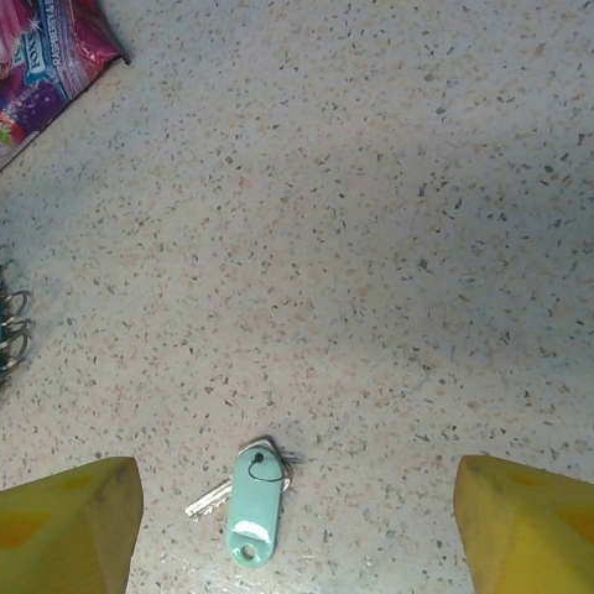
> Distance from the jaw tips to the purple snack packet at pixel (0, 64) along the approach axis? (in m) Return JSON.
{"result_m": 0.254}
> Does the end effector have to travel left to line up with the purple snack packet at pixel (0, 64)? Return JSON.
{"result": true}
